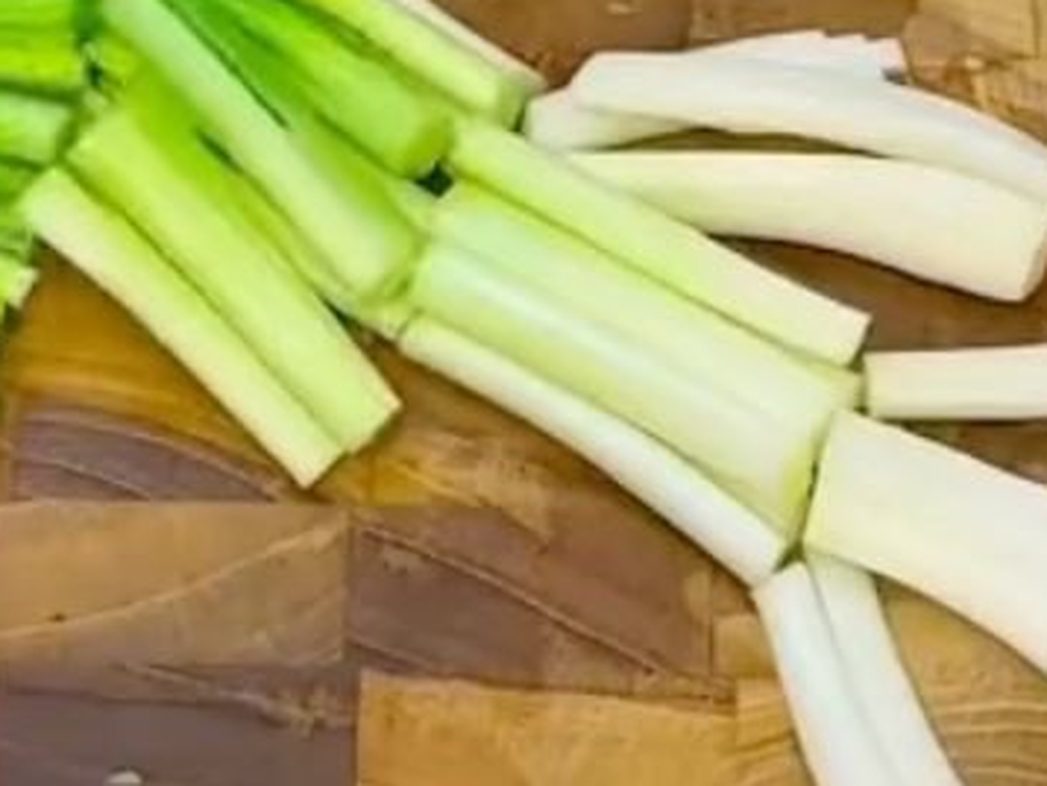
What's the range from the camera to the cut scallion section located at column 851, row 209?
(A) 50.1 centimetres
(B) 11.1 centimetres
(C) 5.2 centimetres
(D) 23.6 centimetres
A
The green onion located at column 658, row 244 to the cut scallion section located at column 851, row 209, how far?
1.7 centimetres.
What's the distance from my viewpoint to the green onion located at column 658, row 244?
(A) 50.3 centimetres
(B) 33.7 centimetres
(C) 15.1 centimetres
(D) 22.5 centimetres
A
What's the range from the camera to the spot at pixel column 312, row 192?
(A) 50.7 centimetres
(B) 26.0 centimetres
A
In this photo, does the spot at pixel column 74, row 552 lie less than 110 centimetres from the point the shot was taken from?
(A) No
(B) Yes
B
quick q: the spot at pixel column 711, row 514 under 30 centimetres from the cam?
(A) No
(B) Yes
A
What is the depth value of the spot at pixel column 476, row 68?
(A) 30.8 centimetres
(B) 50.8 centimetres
B
